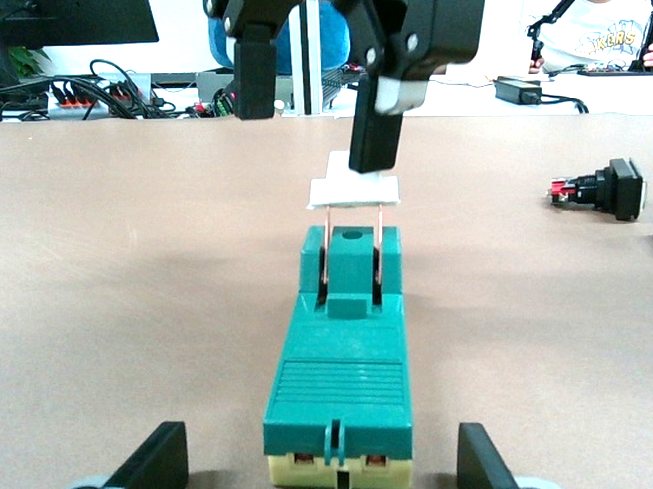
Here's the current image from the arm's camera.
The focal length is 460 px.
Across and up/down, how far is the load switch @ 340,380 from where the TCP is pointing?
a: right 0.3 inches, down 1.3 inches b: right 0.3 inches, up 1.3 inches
b
